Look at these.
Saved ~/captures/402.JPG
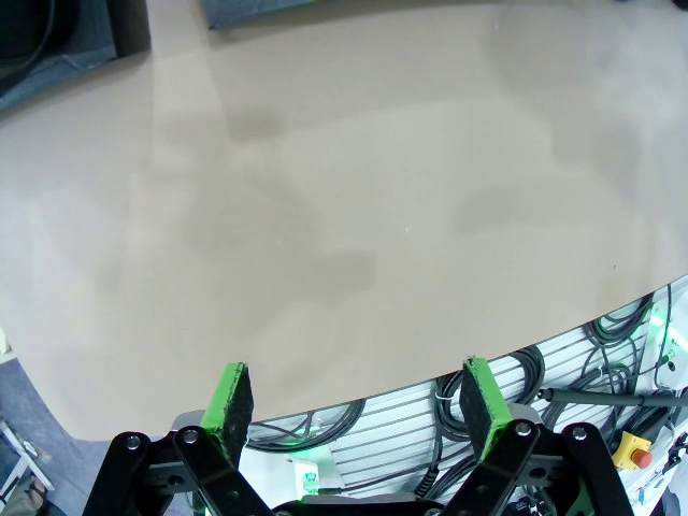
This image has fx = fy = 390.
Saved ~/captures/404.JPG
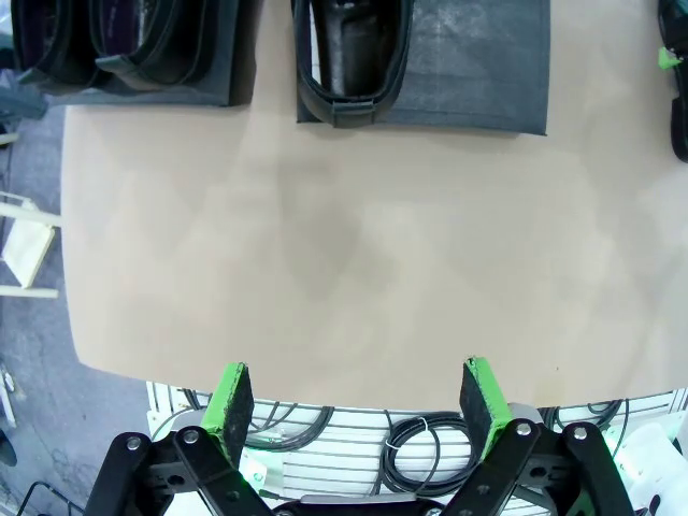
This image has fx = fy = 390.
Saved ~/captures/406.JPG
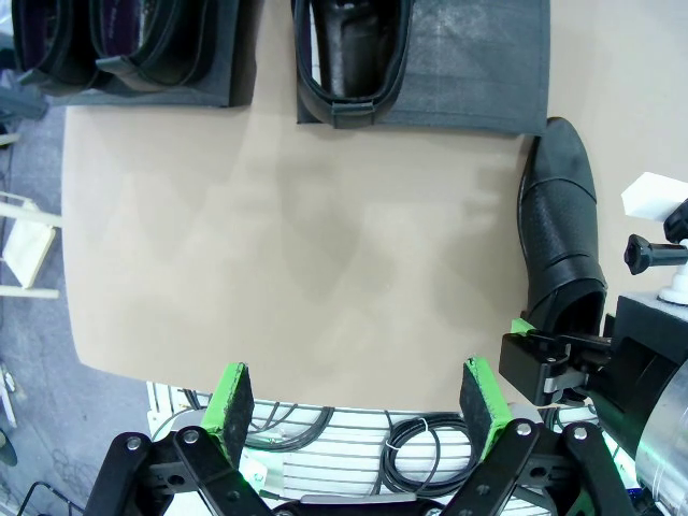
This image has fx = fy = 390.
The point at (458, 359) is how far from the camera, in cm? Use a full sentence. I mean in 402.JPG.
Measured from the camera, the point at (458, 359) is 33 cm away.
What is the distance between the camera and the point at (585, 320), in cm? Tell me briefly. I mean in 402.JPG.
The scene depth at the point at (585, 320) is 33 cm.
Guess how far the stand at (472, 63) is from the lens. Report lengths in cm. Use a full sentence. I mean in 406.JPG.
Seen from the camera, the stand at (472, 63) lies at a depth of 27 cm.
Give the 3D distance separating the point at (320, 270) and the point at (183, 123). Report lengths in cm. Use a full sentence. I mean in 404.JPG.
As the crow flies, the point at (320, 270) to the point at (183, 123) is 21 cm.
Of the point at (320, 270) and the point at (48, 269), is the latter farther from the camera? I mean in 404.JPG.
yep
